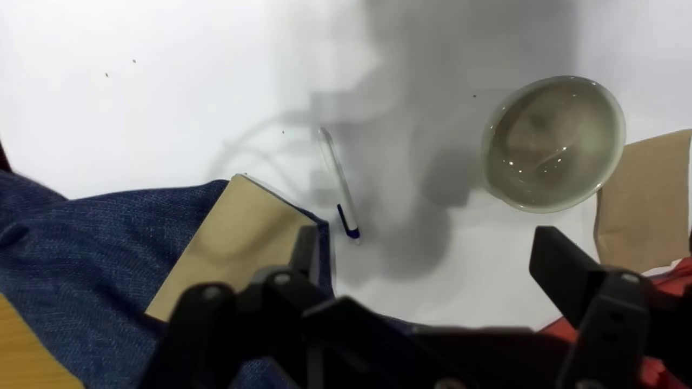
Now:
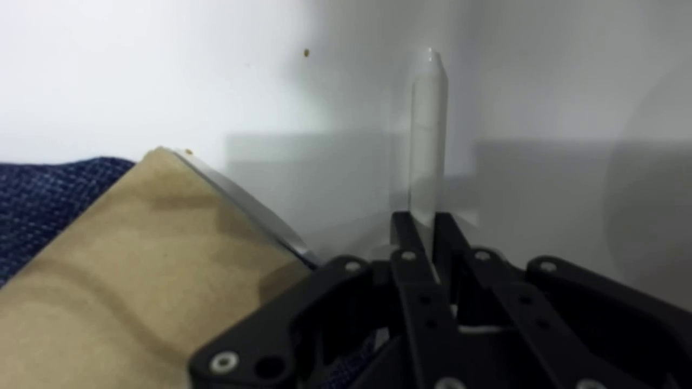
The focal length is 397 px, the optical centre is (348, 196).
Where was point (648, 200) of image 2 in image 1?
[424, 164]
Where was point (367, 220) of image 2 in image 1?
[316, 188]
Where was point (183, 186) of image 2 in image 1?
[246, 187]
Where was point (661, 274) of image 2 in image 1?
[437, 191]
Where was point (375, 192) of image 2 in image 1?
[316, 176]
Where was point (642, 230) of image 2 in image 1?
[425, 175]
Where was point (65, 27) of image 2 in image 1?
[194, 136]
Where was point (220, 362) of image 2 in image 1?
on the gripper
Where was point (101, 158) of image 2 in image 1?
[215, 180]
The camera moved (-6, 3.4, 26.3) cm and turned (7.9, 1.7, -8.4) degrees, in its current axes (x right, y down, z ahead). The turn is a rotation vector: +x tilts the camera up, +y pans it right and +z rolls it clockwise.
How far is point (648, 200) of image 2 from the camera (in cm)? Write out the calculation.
In image 1: (424, 164)
Lens distortion: small
With the camera's turn undone = (424, 164) rotated by (-7.9, -1.7, 8.4) degrees = (412, 229)
Shift in x = 412 − 648 = -236 px
Pixels from centre = 412 − 348 = 64 px
Depth = (focal length × move right − pixels from centre × move ahead) ÷ shift = (397 × (-6) − 64 × 26.3) ÷ (-236) = (-2382 − 1683.2) ÷ (-236) = -4065.2 ÷ (-236) = 17.2 cm
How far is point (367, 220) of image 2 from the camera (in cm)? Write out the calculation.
In image 1: (316, 188)
Lens distortion: small
With the camera's turn undone = (316, 188) rotated by (-7.9, -1.7, 8.4) degrees = (301, 237)
Shift in x = 301 − 367 = -66 px
Pixels from centre = 301 − 348 = -47 px
Depth = (focal length × move right − pixels from centre × move ahead) ÷ shift = (397 × (-6) − (-47) × 26.3) ÷ (-66) = (-2382 − (-1236.1)) ÷ (-66) = -1145.9 ÷ (-66) = 17.4 cm
